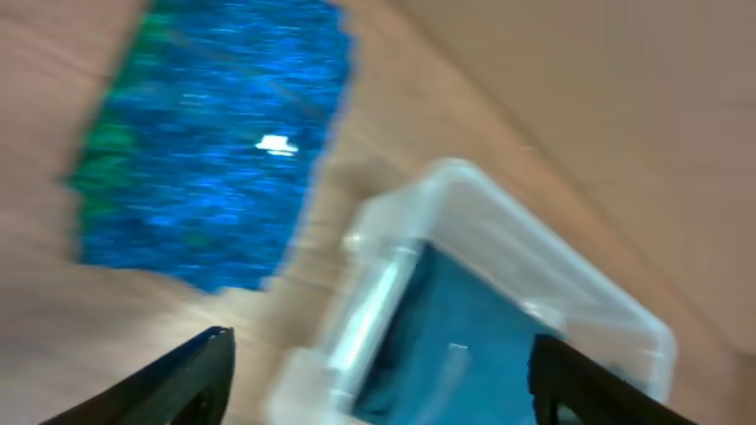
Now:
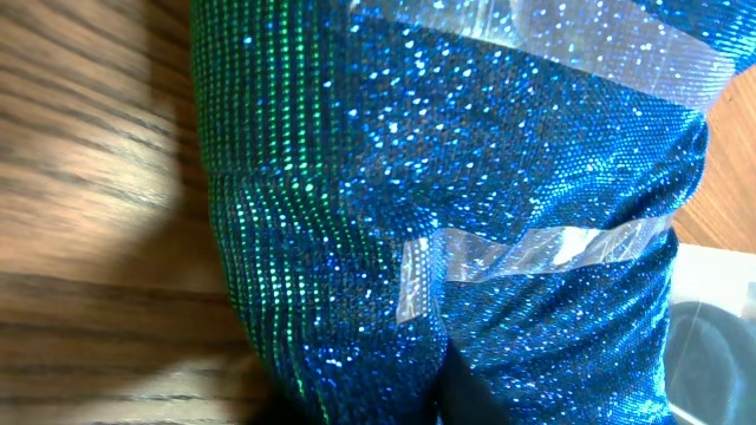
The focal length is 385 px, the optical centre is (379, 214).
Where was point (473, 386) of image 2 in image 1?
on the gripper
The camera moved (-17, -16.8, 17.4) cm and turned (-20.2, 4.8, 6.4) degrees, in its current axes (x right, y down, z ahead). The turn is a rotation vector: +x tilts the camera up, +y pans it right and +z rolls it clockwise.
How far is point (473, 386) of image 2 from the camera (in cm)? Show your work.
In image 1: it moves with the camera, so can't triangulate
Estimated depth ≈ 6.5 cm
